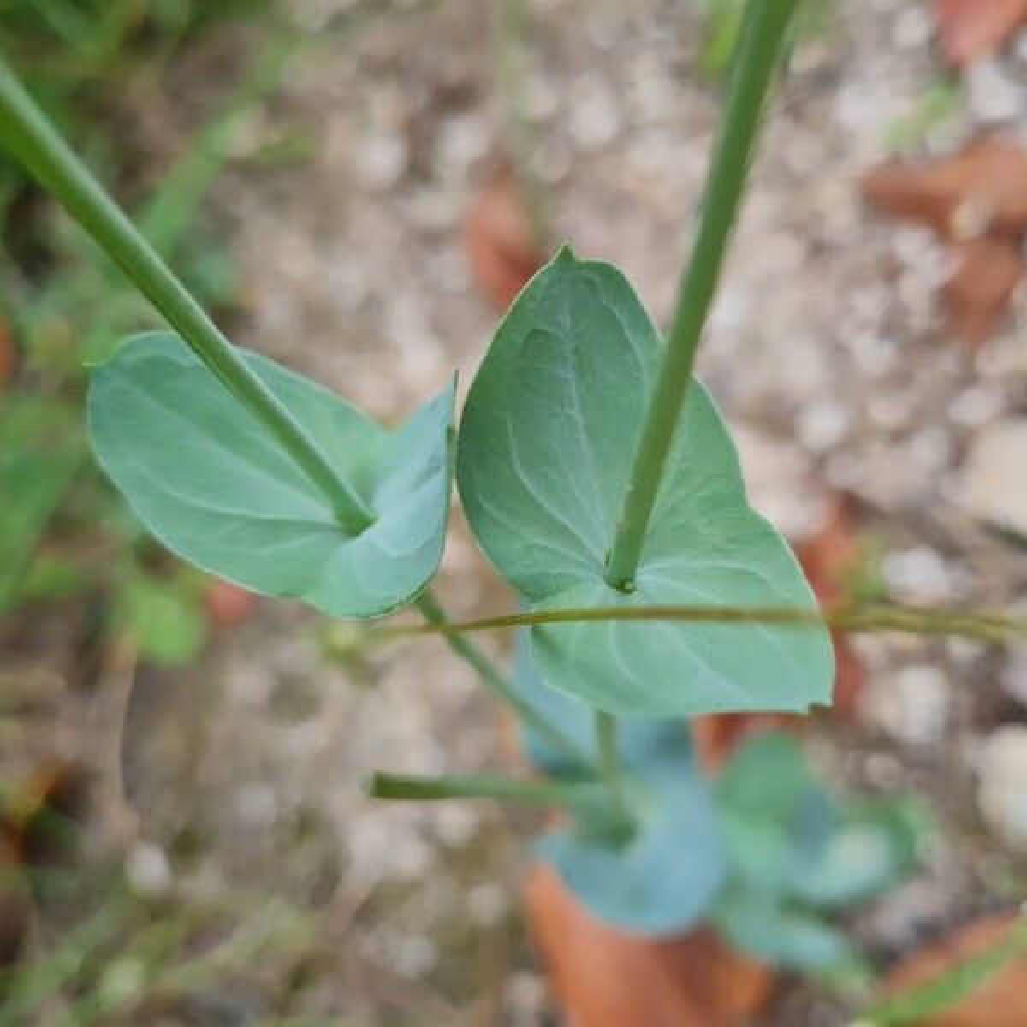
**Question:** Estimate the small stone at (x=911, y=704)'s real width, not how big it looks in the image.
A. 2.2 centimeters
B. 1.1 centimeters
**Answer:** B

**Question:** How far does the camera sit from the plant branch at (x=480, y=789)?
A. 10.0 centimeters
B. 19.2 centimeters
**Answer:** B

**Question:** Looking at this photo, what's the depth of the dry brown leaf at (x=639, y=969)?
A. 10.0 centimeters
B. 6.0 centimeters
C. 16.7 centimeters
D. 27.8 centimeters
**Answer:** D

